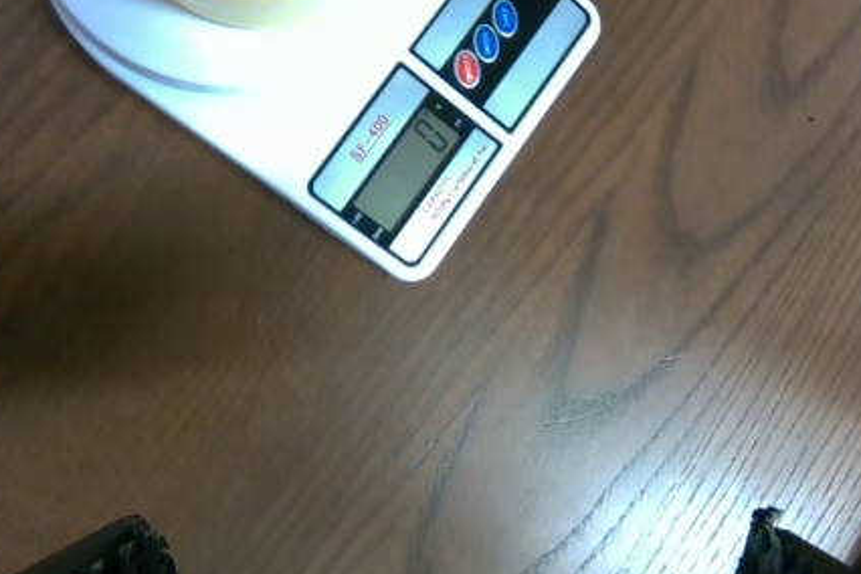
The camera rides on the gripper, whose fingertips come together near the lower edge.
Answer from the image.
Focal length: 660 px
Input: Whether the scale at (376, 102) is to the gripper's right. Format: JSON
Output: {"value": false}
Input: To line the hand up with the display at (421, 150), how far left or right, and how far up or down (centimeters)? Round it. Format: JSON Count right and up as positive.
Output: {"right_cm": -2, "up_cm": 2}
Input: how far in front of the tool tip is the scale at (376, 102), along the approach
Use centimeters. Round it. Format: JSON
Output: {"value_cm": 21}
